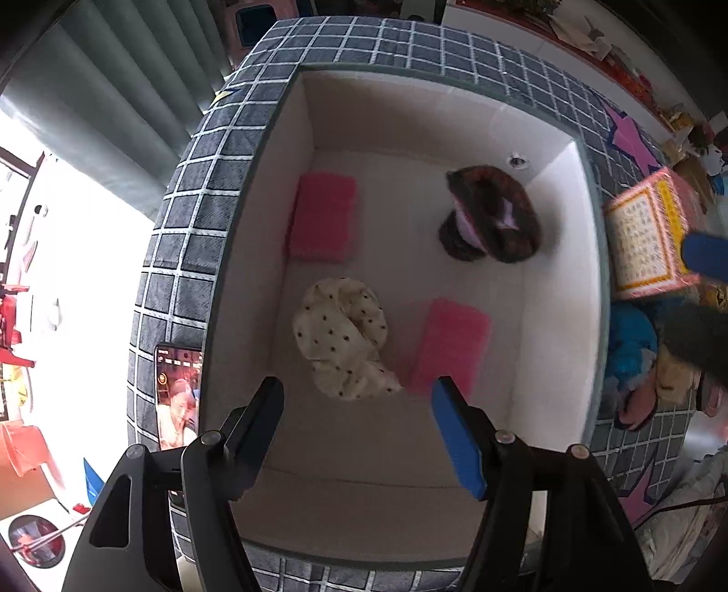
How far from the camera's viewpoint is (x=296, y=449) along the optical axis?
0.635 ft

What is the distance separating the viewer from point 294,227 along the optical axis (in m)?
0.191

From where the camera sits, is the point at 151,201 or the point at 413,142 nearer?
the point at 413,142

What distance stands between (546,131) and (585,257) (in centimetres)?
9.6

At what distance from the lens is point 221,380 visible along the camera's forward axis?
4.70 inches

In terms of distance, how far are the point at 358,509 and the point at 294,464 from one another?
0.064 m

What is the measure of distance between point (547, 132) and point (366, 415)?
0.251m

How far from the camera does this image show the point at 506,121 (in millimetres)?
144

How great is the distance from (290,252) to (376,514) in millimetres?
194

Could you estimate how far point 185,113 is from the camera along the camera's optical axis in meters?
0.661

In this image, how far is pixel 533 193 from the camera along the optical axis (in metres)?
0.198

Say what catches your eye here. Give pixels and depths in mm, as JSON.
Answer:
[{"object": "white box", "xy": [587, 255], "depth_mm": 129}, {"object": "phone", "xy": [175, 401], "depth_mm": 187}, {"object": "pink sponge", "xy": [448, 344], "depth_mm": 185}, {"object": "grey checked cloth", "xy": [191, 196], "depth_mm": 213}, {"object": "dark scrunchie", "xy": [494, 214], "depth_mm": 153}, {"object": "cream polka-dot scrunchie", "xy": [344, 339], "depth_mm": 147}]

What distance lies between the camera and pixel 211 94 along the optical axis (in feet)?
2.502

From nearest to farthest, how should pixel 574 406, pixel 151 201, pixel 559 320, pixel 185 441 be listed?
pixel 574 406 < pixel 559 320 < pixel 185 441 < pixel 151 201

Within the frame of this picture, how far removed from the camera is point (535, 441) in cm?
15.3

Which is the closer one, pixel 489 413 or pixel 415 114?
pixel 415 114

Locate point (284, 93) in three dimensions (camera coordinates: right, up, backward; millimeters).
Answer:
(-43, 127, -123)

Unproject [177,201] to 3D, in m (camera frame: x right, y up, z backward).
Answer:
(-0.175, 0.106, -0.216)
